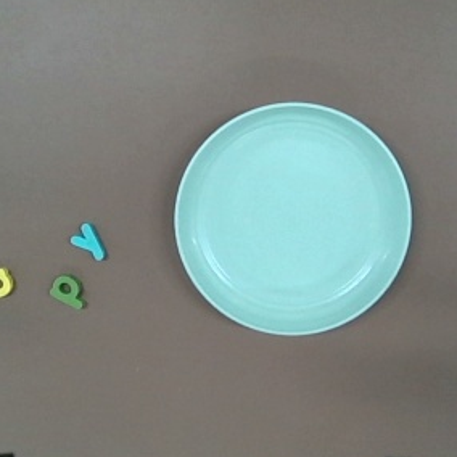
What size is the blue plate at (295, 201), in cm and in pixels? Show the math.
Real size ≈ 19.7 cm
Edges: (176, 218), (411, 218)
Size in pixels = 411 − 176 = 235 px
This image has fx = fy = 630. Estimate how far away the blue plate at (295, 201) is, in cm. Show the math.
Distance = focal length × real size / size in pixels = 630 × 19.7 / 235 = 52.8 cm
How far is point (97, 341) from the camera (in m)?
0.584
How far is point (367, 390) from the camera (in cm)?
57.9
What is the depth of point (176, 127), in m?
0.538
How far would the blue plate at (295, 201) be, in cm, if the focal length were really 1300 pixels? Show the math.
Distance = focal length × real size / size in pixels = 1300 × 19.7 / 235 = 109.0 cm
